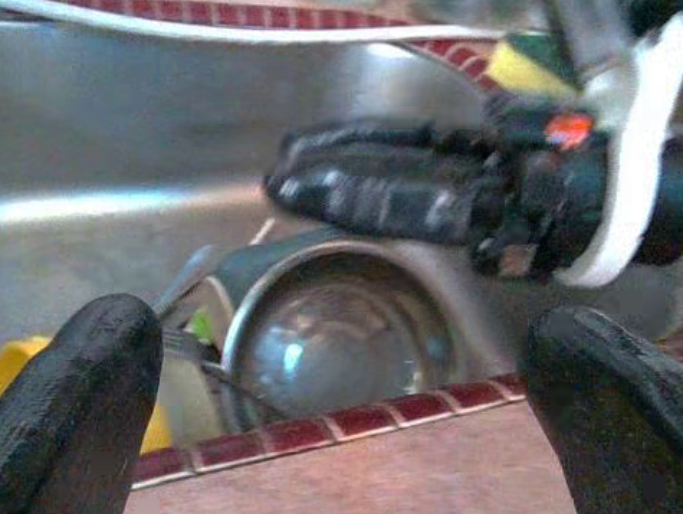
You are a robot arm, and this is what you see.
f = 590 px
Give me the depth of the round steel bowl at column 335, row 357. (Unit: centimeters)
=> Approx. 31.8 cm
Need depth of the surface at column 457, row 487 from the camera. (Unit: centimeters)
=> Approx. 15.1 cm
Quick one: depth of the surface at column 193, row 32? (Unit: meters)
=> Approx. 0.373 m
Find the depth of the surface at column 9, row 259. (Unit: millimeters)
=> Approx. 382 mm
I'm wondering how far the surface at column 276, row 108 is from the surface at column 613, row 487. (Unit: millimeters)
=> Approx. 402 mm
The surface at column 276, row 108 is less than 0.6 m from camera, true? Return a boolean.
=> True
